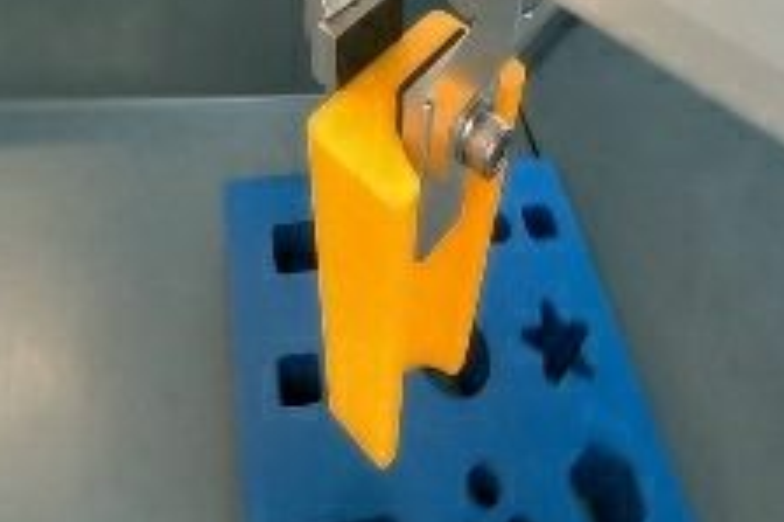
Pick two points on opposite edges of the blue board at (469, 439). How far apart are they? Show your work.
Real size ≈ 22.6 cm
Edge pixels: (239, 457), (651, 426)
Size in pixels = √((651 − 239)² + (457 − 426)²) = 413 px
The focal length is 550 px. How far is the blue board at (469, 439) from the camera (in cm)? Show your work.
Depth = focal length × real size ÷ size in pixels = 550 × 22.6 ÷ 413 = 30.1 cm
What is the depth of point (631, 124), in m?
0.400
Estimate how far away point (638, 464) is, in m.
0.295
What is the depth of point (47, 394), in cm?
32.0
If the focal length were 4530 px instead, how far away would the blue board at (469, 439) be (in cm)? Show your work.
Depth = focal length × real size ÷ size in pixels = 4530 × 22.6 ÷ 413 = 247.9 cm
